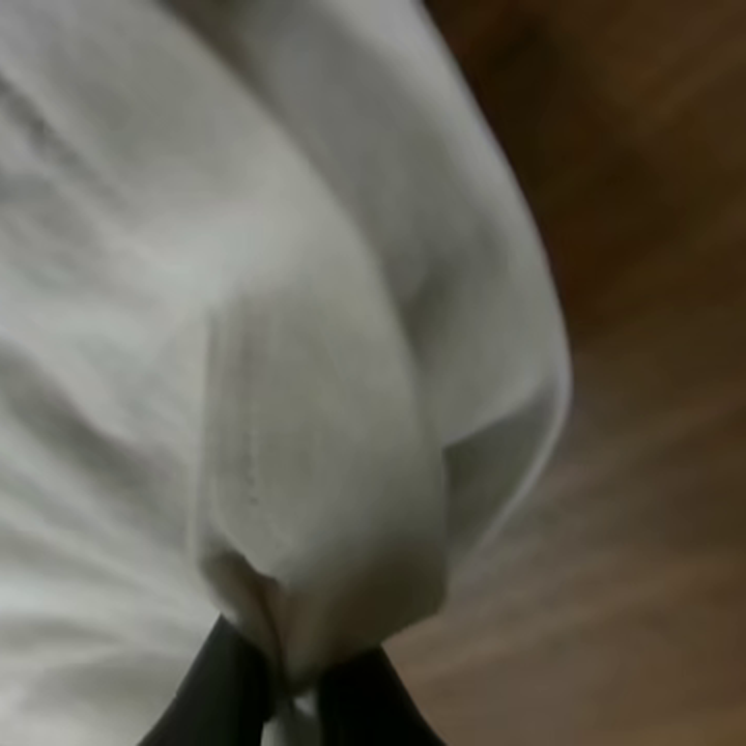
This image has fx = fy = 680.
Measured sideways from the fingers, the position of the white garment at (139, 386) is 2.5 cm to the left.
To be aimed dead at the white garment, I should move in my camera view up.
